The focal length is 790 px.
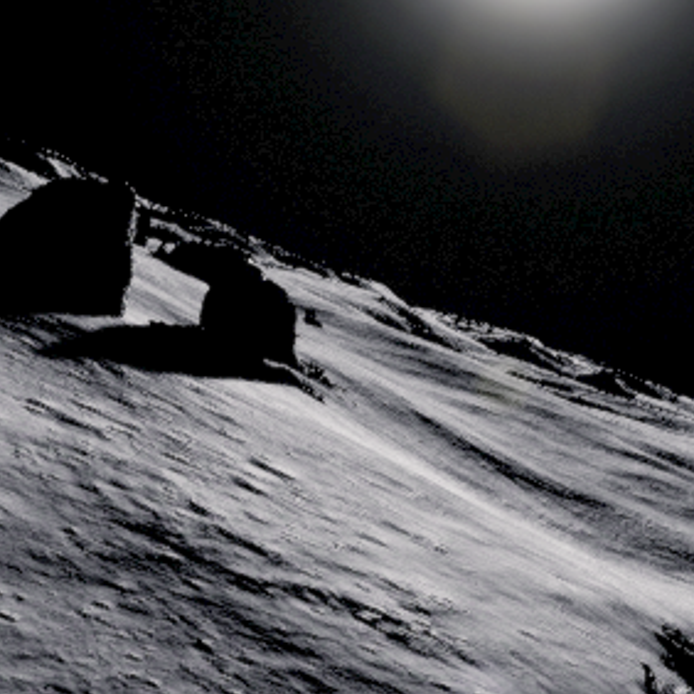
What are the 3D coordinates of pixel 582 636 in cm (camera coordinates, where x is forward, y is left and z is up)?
(2082, -665, -824)

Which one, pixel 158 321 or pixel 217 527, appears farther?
pixel 158 321

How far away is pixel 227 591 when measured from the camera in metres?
15.9

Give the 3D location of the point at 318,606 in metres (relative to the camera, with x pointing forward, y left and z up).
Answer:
(16.55, 0.65, -5.57)

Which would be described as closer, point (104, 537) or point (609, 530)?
point (104, 537)

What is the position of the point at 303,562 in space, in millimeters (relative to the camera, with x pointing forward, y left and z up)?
(18795, 1051, -5198)

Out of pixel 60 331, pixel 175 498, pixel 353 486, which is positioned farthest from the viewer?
pixel 60 331

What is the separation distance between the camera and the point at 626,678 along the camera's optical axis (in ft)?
60.5

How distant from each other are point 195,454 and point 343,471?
7.33 metres

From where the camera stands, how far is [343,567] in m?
19.3

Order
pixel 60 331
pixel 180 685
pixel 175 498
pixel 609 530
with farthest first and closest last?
pixel 609 530 → pixel 60 331 → pixel 175 498 → pixel 180 685

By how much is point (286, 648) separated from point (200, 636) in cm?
158

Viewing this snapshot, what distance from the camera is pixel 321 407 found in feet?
171

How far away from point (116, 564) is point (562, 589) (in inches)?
644

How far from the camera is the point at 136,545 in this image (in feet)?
55.0

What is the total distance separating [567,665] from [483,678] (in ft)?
11.4

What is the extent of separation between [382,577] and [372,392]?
191 feet

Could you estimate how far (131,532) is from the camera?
17321mm

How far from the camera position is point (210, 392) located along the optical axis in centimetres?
3564

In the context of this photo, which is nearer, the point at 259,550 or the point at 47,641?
the point at 47,641

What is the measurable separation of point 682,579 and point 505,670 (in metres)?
52.3

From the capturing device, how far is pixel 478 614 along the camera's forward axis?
1932 centimetres

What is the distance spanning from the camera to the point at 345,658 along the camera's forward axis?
14587 mm
